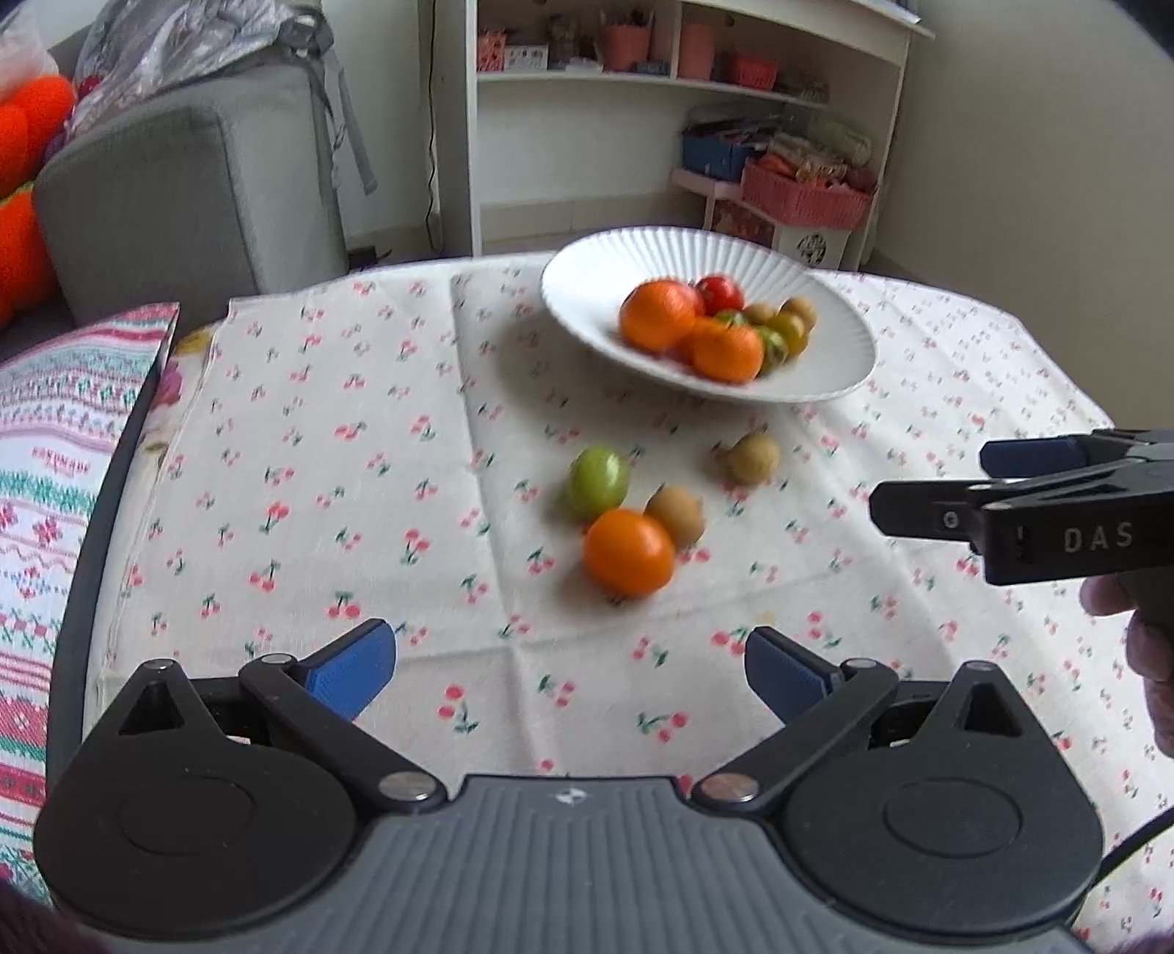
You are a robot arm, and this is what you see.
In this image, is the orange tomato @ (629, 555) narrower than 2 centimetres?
No.
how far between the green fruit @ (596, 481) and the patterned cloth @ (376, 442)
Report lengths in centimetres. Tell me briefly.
My estimate is 12.2 centimetres.
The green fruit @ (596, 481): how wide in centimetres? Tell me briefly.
2.7 centimetres, roughly.
